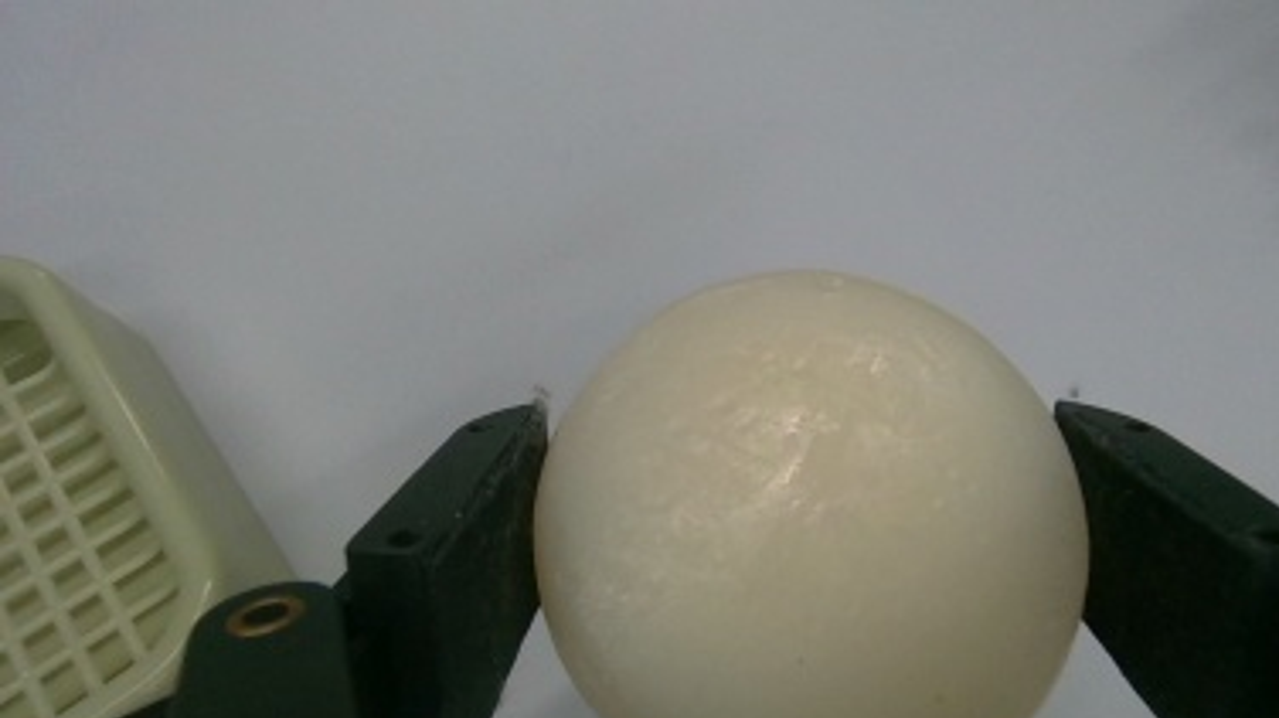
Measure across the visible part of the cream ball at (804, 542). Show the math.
Physical span ≈ 6.1 cm
Endpoints: (539, 542), (1086, 542)
Span in pixels = 1086 − 539 = 547 px
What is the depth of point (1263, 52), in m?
0.27
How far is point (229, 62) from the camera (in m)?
0.25
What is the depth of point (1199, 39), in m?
0.27
